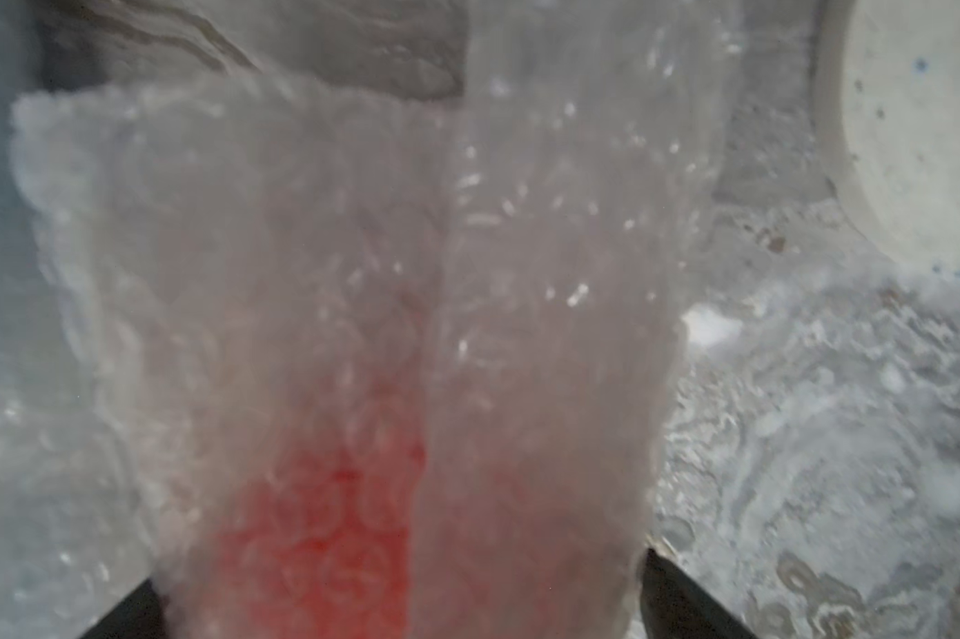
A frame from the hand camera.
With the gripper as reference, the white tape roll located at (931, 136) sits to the right.
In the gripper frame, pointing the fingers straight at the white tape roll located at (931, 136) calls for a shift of 137 millimetres right and 75 millimetres up.
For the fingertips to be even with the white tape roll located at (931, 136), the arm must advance 75 millimetres.
